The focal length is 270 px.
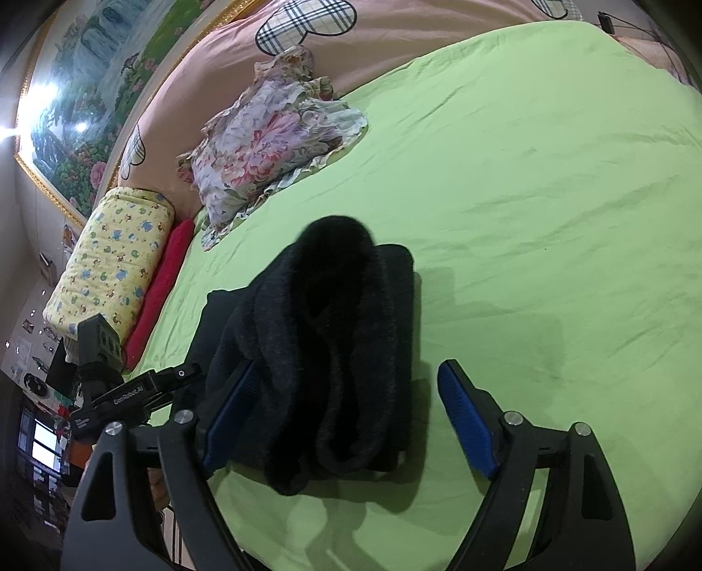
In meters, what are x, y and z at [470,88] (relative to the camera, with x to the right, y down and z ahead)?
(0.176, -0.285, 0.276)

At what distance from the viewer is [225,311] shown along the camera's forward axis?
0.23 meters

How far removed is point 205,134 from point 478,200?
0.59 metres

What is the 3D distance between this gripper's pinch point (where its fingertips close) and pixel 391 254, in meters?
0.08

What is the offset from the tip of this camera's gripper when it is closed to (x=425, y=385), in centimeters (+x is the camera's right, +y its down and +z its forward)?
(4.1, 1.6, 0.5)

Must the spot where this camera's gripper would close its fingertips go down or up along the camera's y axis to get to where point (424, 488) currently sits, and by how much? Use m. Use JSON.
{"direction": "down", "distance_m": 0.063}

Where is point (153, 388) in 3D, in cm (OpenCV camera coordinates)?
(-16.2, 8.3, 17.0)

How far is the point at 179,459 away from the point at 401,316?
129 mm

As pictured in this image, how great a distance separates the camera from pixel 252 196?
0.51 metres

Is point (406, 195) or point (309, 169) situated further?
point (309, 169)

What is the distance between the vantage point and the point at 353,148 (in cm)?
39.2

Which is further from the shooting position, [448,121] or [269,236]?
[269,236]

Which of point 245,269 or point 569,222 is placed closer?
point 569,222

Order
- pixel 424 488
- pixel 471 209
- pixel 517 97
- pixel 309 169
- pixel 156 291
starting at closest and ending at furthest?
pixel 424 488 → pixel 471 209 → pixel 517 97 → pixel 309 169 → pixel 156 291

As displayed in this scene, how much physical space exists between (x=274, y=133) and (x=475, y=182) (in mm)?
389

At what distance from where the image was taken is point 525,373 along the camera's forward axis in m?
0.10

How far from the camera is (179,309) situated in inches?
19.26

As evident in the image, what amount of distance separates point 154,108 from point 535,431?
844 millimetres

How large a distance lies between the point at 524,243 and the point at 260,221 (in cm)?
41.7

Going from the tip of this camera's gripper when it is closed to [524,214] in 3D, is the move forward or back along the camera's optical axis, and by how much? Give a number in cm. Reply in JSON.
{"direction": "forward", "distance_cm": 2.1}

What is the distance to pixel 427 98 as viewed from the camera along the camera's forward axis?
328 mm

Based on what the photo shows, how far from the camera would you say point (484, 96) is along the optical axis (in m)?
0.25

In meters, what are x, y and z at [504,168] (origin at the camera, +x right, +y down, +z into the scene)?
(0.132, -0.102, 0.183)

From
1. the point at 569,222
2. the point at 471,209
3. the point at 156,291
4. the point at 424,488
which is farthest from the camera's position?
the point at 156,291

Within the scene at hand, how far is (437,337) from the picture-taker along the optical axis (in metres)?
0.15

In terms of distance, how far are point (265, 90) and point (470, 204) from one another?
17.95 inches

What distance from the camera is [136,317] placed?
54.7 cm
